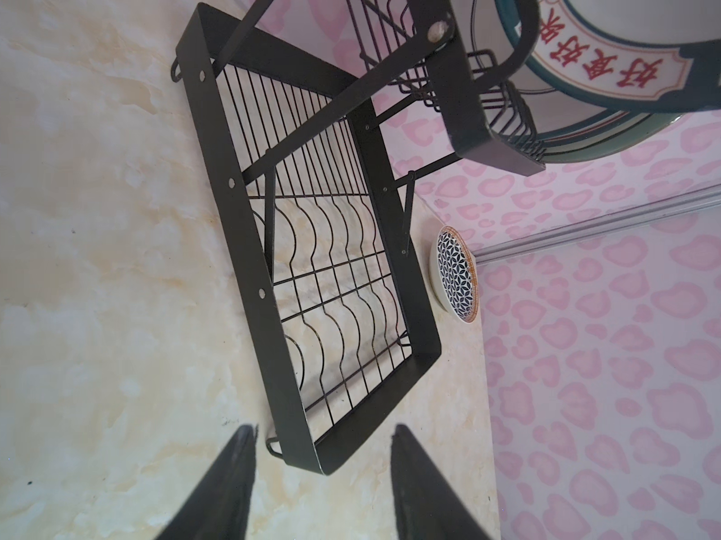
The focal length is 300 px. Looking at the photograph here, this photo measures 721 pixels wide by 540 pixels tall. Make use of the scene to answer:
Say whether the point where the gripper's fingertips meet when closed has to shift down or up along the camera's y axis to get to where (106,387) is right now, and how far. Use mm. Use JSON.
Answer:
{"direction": "down", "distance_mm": 30}

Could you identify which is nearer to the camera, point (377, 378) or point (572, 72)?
point (572, 72)

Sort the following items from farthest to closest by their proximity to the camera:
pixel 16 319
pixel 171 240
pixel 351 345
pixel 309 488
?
pixel 351 345 > pixel 309 488 > pixel 171 240 > pixel 16 319

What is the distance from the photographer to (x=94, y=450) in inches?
7.33

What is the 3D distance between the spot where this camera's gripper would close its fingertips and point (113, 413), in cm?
20.3

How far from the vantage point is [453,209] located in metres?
0.80

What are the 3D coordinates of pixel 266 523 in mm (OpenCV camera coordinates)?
(-88, 221, 273)

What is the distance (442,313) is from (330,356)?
364 millimetres

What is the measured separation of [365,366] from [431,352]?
0.13m

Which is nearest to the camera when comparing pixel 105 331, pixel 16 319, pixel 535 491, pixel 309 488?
pixel 16 319

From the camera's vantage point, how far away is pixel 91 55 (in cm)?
23.3

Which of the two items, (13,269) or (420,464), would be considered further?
(13,269)

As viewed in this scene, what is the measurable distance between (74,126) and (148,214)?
8.1cm

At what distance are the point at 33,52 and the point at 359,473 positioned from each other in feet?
1.64

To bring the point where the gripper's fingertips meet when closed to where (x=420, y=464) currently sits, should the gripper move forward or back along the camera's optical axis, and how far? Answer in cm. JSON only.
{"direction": "back", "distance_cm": 1.8}

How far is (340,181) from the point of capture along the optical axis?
0.46m

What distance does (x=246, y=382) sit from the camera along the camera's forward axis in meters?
0.28

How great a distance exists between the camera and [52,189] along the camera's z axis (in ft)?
0.64

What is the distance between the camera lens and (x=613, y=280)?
767 millimetres

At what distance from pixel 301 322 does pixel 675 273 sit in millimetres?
796

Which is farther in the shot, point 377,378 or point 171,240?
point 377,378

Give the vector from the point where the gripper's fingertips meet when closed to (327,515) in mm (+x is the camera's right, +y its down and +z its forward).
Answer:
(-26, 202, 234)

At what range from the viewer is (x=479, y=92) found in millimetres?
151

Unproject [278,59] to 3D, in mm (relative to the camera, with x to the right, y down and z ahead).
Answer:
(-99, -234, 347)

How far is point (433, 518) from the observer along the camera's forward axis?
0.207ft

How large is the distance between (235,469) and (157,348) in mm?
209

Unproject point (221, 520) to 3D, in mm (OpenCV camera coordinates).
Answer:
(-30, 51, 62)
